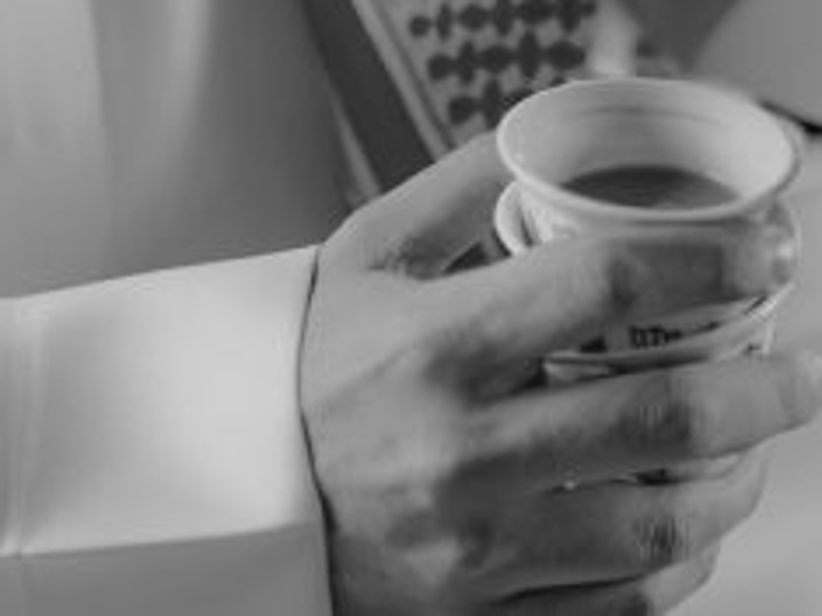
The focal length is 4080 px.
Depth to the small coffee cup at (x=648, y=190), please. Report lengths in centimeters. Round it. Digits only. 87
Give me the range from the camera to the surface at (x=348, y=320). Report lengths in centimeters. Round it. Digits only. 90
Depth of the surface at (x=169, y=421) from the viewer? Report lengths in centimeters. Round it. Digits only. 92
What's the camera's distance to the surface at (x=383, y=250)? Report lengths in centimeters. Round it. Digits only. 91
